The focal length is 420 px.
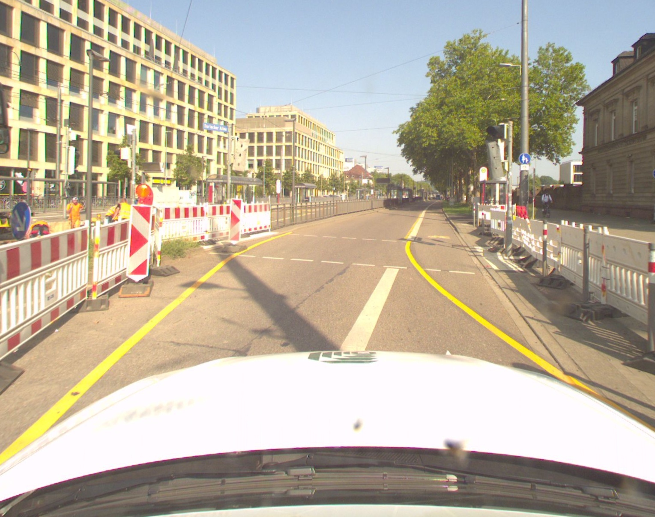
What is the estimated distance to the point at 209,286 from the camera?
737 cm

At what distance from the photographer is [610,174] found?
1172 inches

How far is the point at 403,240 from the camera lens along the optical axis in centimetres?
1563

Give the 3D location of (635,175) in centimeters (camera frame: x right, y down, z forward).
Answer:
(2026, -538, 2639)

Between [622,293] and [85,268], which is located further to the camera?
[85,268]

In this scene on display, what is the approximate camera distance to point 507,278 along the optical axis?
838cm

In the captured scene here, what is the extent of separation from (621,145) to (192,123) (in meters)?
58.2

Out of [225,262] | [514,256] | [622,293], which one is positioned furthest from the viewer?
[514,256]

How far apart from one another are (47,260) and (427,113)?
37.7 meters

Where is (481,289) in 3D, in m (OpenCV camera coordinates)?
(2.69, 0.52, 7.37)

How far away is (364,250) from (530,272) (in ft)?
15.3

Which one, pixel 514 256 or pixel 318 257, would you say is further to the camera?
pixel 514 256

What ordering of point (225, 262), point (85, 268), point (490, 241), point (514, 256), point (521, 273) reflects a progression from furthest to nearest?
point (490, 241)
point (514, 256)
point (225, 262)
point (521, 273)
point (85, 268)

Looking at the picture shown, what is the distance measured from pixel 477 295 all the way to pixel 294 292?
3.04 m

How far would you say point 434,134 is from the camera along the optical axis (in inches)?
1449

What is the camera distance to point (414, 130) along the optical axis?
41001 mm

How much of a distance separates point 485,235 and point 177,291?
45.0 feet

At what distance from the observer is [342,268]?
9.20 metres

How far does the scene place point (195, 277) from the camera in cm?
814

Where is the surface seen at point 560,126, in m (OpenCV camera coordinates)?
(21.66, -12.03, 36.79)

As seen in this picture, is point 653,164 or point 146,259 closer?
point 146,259

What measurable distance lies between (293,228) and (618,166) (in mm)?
24632

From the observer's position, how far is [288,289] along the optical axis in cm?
716
